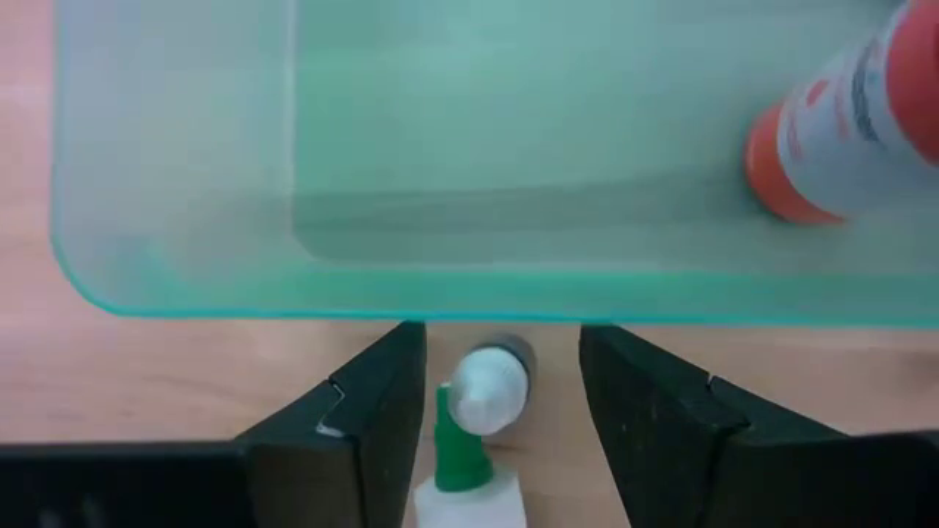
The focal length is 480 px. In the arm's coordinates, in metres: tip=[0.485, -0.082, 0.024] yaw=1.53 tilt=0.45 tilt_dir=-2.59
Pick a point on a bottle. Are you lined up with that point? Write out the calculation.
Bottle: pixel (842, 144)
Going straight down, the gripper lands at: (533, 328)
Error right in the image ≈ 0.059 m
Error up in the image ≈ 0.039 m
Image right, in the arm's axes = (cos(yaw), sin(yaw)) = (cos(1.53), sin(1.53)) = (0.041, 0.999)
Image up, in the arm's axes = (-sin(yaw), cos(yaw)) = (-0.999, 0.041)
Move = error right × image right + error up × image up = 0.059 × (0.041, 0.999) + 0.039 × (-0.999, 0.041) = (-0.037, 0.061) m
Goal = tip + move = (0.485, -0.082) + (-0.037, 0.061) = (0.448, -0.021) m
Length of the move = √((-0.037)² + 0.061²) = 0.071 m
Lined up (within 0.02 m)? 0.071 ≥ 0.02, so no
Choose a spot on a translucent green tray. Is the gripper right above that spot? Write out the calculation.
Translucent green tray: pixel (370, 159)
Going straight down, the gripper lands at: (533, 328)
Error right in the image ≈ -0.051 m
Error up in the image ≈ 0.051 m
Image right, in the arm's axes = (cos(yaw), sin(yaw)) = (cos(1.53), sin(1.53)) = (0.041, 0.999)
Image up, in the arm's axes = (-sin(yaw), cos(yaw)) = (-0.999, 0.041)
Move = error right × image right + error up × image up = -0.051 × (0.041, 0.999) + 0.051 × (-0.999, 0.041) = (-0.053, -0.049) m
Goal = tip + move = (0.485, -0.082) + (-0.053, -0.049) = (0.432, -0.131) m
Length of the move = √((-0.053)² + (-0.049)²) = 0.072 m
Lined up (within 0.02 m)? 0.072 ≥ 0.02, so no
